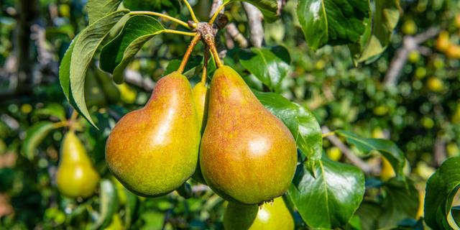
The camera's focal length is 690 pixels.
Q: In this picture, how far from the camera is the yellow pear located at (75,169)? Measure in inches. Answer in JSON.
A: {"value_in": 38.5}
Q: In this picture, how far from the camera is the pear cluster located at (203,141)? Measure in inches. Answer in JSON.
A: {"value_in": 19.6}
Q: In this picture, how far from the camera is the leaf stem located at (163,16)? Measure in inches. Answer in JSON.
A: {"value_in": 21.5}
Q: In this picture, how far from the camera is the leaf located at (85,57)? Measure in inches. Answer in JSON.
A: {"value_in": 20.6}
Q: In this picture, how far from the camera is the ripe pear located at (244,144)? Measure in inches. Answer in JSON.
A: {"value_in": 18.8}
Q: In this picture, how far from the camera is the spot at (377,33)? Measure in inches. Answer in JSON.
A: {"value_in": 27.5}
